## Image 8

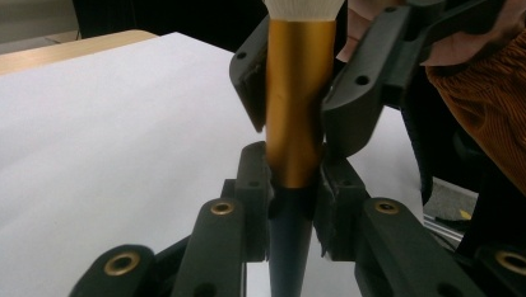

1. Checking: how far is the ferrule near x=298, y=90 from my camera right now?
7.3 cm
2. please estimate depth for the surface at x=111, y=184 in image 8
23.3 cm
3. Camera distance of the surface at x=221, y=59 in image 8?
51.1 cm
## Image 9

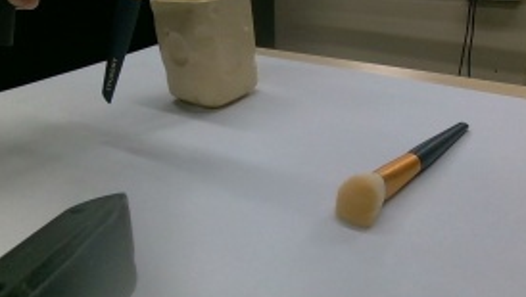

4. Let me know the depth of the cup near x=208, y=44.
41.7 cm
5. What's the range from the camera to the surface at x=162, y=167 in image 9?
34.7 cm
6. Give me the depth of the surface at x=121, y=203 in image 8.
22.1 cm
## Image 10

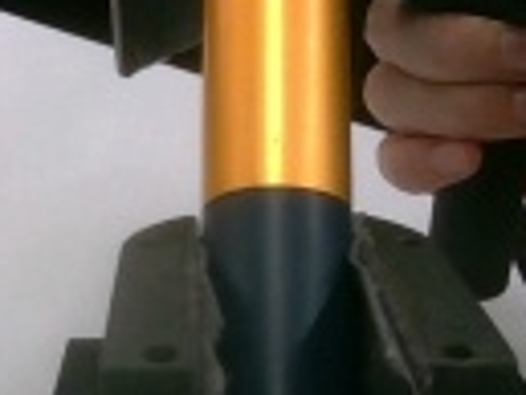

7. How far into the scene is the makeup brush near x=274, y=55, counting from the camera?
8.9 cm
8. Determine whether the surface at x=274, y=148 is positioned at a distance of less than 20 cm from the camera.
yes
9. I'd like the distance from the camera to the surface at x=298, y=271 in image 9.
22.7 cm
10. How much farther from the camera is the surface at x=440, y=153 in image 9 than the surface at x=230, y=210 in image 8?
24.7 cm
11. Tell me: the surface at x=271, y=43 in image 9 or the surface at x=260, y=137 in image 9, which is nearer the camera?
the surface at x=260, y=137 in image 9
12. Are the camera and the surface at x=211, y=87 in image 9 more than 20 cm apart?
yes
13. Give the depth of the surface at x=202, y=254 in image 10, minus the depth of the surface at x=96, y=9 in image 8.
-106.9 cm
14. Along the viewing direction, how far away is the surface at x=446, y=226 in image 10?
24.6 cm
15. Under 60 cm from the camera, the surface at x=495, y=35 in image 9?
no
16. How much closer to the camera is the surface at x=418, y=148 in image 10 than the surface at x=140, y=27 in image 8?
107.2 cm
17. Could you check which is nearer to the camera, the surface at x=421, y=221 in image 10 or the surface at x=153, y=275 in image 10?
the surface at x=153, y=275 in image 10
